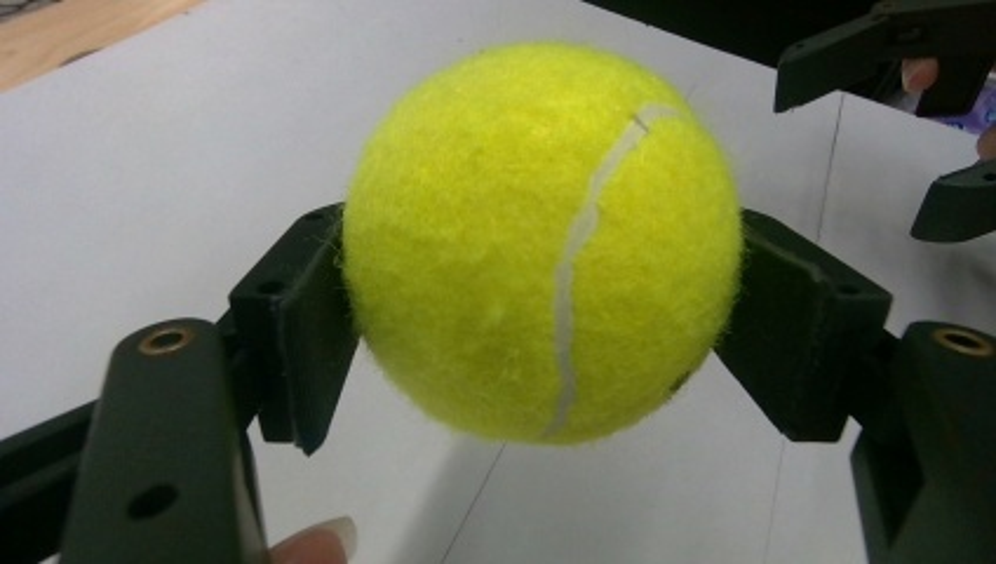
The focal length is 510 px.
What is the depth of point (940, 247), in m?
0.270
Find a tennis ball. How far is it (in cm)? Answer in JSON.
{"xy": [541, 219], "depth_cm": 5.5}
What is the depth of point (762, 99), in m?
0.338
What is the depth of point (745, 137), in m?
0.311
